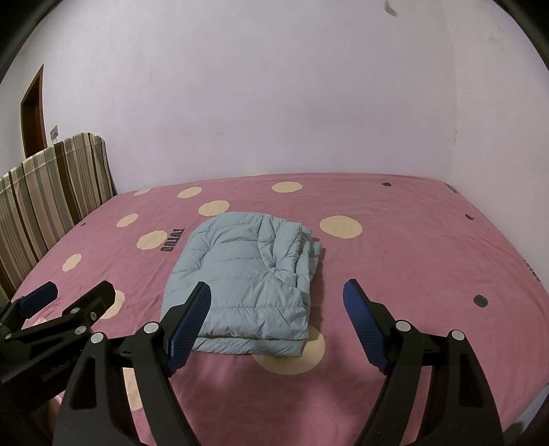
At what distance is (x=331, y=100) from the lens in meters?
0.696

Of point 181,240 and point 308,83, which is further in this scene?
point 308,83

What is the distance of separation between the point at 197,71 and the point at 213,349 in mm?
976

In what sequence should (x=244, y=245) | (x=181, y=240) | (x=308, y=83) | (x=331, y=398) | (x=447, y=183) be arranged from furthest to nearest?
(x=447, y=183), (x=308, y=83), (x=181, y=240), (x=244, y=245), (x=331, y=398)

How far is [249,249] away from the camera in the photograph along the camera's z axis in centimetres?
35.5

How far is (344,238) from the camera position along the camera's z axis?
1.578 ft

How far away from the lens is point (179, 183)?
965 millimetres

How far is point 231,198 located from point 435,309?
2.213 feet

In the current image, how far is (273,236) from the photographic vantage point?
0.394 metres

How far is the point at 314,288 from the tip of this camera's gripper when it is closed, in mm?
252

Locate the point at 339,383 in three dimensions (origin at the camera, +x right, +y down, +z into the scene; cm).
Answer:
(8.2, 20.1, 21.2)

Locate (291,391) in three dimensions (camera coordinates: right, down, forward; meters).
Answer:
(0.018, 0.207, 0.210)

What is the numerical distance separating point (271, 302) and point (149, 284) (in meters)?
0.310

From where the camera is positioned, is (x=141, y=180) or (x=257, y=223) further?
(x=141, y=180)

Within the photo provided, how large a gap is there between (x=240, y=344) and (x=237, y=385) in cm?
6.0

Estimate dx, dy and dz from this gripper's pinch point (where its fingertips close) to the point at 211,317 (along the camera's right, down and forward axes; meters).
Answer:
(-0.082, 0.073, 0.107)

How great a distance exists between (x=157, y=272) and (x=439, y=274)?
62.9 cm

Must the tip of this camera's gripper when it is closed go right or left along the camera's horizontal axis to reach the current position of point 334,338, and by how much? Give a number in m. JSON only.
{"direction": "right", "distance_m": 0.084}

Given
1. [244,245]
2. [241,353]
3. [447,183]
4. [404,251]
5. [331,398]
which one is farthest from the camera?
[447,183]

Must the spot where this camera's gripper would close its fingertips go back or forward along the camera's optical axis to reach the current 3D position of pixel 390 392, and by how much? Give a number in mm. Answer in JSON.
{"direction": "back", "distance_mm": 85}

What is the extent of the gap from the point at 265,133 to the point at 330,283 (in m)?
0.672

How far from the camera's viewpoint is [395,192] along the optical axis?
65.9 cm

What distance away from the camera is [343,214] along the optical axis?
1.864 ft

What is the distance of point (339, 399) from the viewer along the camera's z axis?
0.629ft

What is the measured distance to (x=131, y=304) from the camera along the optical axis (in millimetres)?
339

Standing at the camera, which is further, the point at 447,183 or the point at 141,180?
the point at 141,180

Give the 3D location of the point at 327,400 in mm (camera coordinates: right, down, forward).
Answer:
(63, 215, 193)
